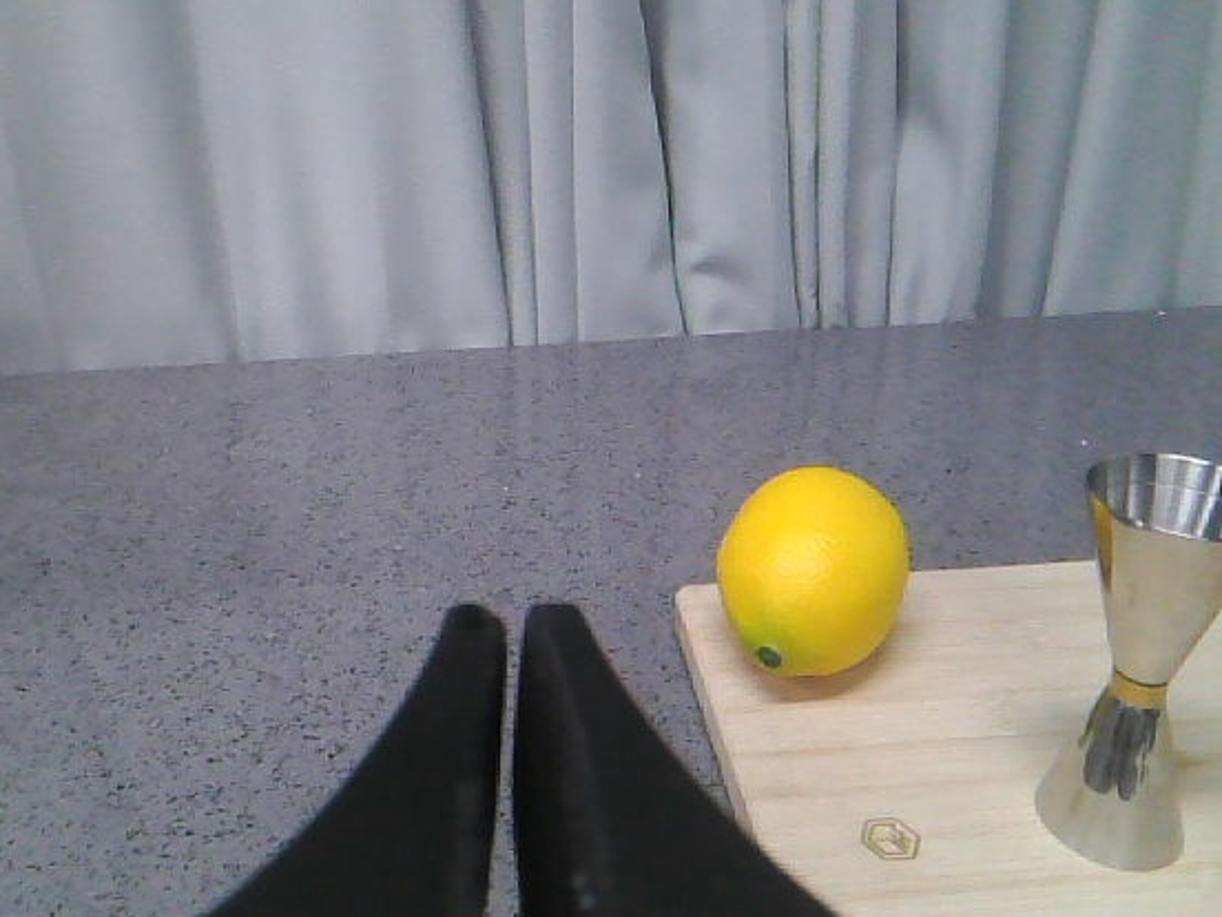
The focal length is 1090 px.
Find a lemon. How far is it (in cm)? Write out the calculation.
Pixel: (815, 554)
Edge pixels: (813, 468), (813, 674)
Size in the image = 674 - 468 = 206 px
Real size ≈ 7.5 cm
Distance from the camera = focal length * real size / size in the image = 1090 * 7.5 / 206 = 39.7 cm
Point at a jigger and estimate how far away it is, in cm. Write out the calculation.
Pixel: (1105, 798)
Edge pixels: (1102, 863), (1168, 454)
Size in the image = sqrt((1168 - 1102)^2 + (863 - 454)^2) = 414 px
Real size ≈ 12.3 cm
Distance from the camera = focal length * real size / size in the image = 1090 * 12.3 / 414 = 32.4 cm
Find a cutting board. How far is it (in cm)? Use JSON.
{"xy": [884, 776], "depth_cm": 36.0}
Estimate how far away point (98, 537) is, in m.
0.554
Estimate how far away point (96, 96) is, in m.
0.675
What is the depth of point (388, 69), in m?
0.683
